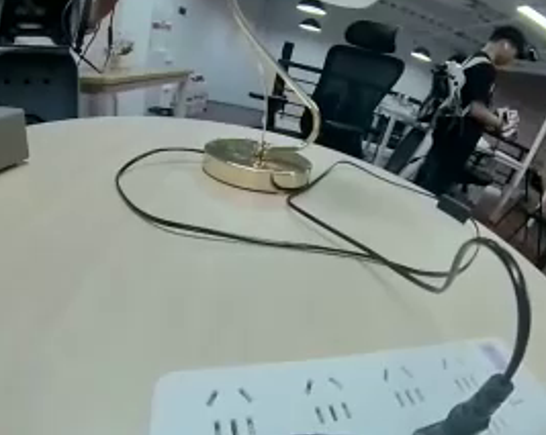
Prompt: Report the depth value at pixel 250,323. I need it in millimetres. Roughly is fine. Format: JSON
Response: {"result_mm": 169}

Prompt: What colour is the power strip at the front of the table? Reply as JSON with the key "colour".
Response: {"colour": "white"}

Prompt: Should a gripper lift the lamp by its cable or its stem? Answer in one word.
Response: Stem

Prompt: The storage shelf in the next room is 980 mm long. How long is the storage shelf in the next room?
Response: The storage shelf in the next room is 980 mm long.

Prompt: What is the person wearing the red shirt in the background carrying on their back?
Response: The shirt is black; a backpack.

